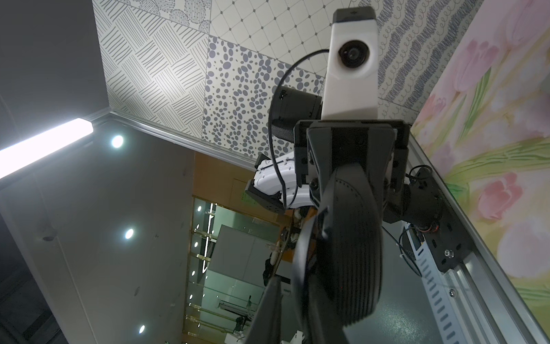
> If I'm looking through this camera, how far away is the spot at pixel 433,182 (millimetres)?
approximately 425 millimetres
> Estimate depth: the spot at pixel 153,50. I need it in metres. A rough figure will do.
approximately 0.69 metres
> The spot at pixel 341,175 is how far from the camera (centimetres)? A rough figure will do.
approximately 12 centimetres
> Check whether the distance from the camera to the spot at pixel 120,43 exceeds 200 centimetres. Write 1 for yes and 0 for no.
0
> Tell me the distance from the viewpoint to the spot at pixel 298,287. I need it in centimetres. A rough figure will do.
approximately 9 centimetres
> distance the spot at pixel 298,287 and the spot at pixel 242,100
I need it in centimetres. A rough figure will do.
approximately 68 centimetres
